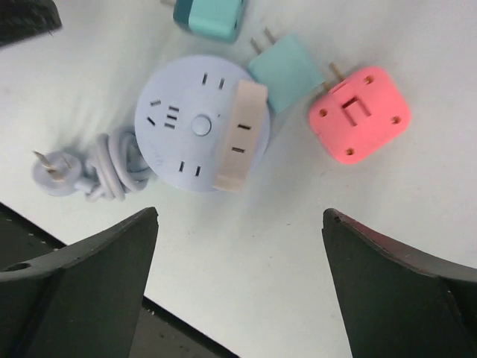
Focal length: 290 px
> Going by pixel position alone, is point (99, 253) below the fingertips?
yes
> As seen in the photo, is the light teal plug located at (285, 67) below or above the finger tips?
above
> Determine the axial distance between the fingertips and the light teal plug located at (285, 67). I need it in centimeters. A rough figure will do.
about 11 cm
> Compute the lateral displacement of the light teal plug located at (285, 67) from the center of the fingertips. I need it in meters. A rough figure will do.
0.03 m to the right
